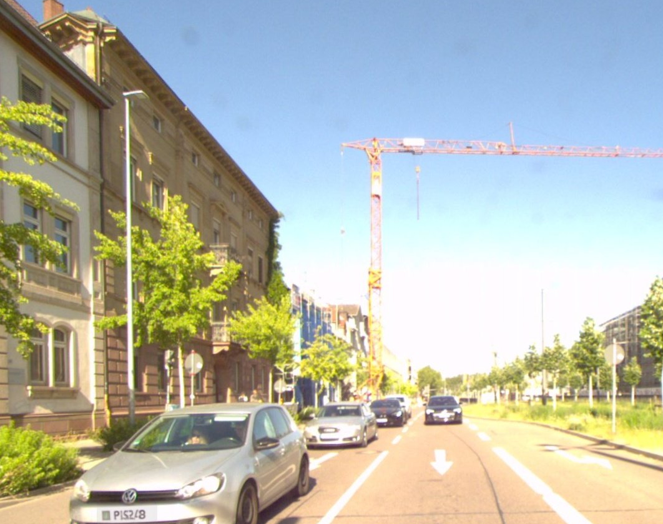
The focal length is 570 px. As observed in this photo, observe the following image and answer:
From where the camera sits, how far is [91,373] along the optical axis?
2131cm

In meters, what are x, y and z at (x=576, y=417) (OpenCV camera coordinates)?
(10.34, 6.26, 21.88)

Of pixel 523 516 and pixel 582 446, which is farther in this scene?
pixel 582 446

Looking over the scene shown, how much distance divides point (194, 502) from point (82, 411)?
1677 centimetres

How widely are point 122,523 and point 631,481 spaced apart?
7562 millimetres

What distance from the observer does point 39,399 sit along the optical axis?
18.7m

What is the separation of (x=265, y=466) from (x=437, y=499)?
2.93 meters

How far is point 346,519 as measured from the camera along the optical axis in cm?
704

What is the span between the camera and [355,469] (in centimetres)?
1218

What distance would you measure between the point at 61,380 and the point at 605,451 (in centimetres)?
1722

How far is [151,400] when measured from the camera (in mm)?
24745

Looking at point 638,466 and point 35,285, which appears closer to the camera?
point 638,466

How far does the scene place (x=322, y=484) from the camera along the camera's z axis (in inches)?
399

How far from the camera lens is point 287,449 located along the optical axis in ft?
25.8

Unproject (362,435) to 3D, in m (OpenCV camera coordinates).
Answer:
(0.93, 5.01, 16.15)

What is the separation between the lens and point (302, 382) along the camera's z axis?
43.5 metres

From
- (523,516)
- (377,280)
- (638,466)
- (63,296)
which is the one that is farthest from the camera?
(377,280)

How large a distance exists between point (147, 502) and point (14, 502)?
5.52m

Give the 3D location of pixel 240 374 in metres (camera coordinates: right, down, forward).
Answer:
(-5.32, 6.91, 35.59)

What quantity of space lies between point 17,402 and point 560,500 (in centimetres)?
1612

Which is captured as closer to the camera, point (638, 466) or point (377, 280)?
point (638, 466)

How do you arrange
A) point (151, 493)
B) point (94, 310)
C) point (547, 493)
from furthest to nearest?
point (94, 310) > point (547, 493) > point (151, 493)

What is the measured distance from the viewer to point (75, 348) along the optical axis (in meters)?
20.7
